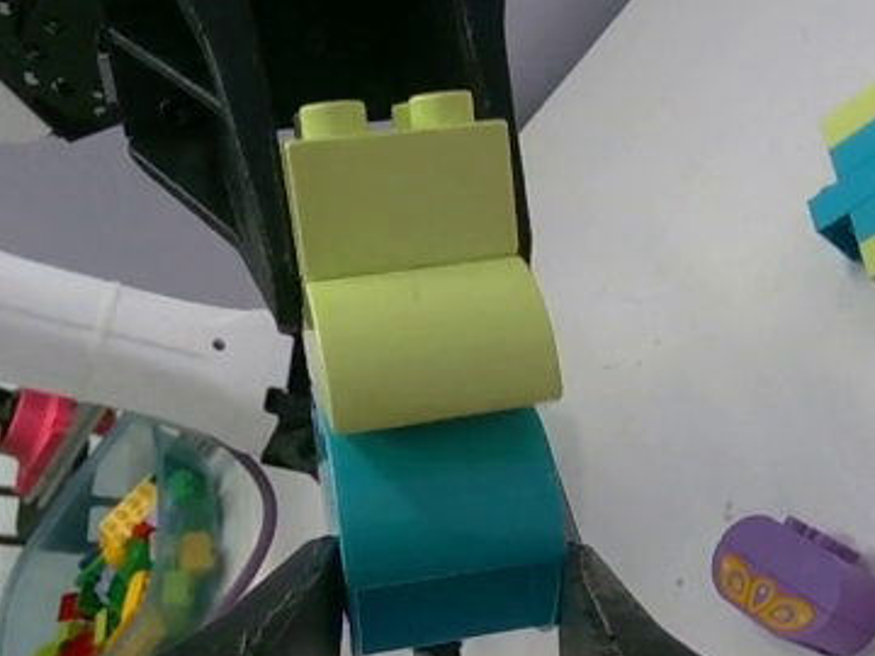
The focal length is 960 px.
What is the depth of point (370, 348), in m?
0.126
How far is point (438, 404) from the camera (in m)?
0.130
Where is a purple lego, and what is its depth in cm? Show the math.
Pixel: (788, 574)
Opposite edges: (772, 633), (825, 537)
Span in the image = sqrt((825 - 772)^2 + (633 - 537)^2) = 110 px
True span: about 4.2 cm
Depth = focal length * true span / span in the image = 960 * 4.2 / 110 = 36.7 cm
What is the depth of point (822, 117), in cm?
48.2
